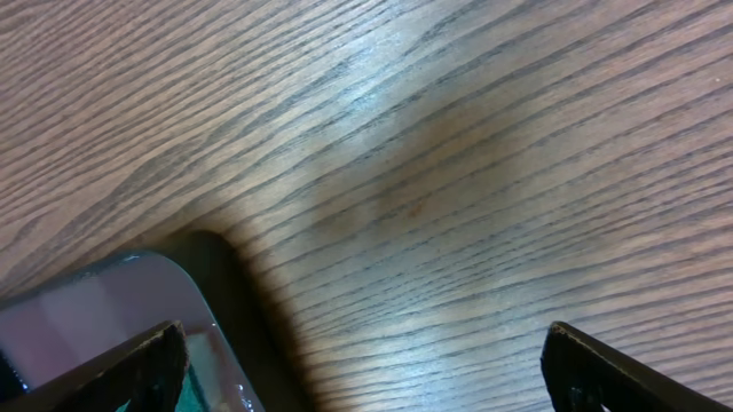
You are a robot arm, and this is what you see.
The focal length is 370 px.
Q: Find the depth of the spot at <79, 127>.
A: Around 18.2 cm
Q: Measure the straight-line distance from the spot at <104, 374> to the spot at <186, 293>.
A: Around 13.8 cm
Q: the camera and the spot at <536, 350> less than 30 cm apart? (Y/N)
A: Y
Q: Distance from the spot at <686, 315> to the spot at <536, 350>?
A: Around 6.6 cm
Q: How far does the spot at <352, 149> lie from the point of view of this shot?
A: Around 16.6 cm
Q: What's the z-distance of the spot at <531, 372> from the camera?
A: Around 18.4 cm
